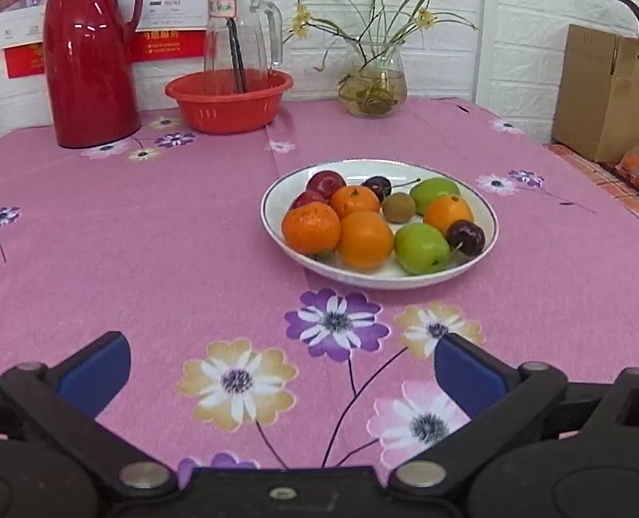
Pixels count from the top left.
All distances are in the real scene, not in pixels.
### Please compute the straight-line distance between point (580, 291) and point (602, 212).
16.8 cm

### What's the camera depth reading for point (186, 151)?
57.5 cm.

### depth from camera for point (602, 212)
Roughly 46.1 cm.

### From the camera, how far is point (580, 291)?
The depth is 35.2 cm.

### Which has the lower depth value, point (133, 225) or point (341, 87)?
Point (133, 225) is closer.

### Quick one: depth of point (371, 121)?
Depth: 67.4 cm.

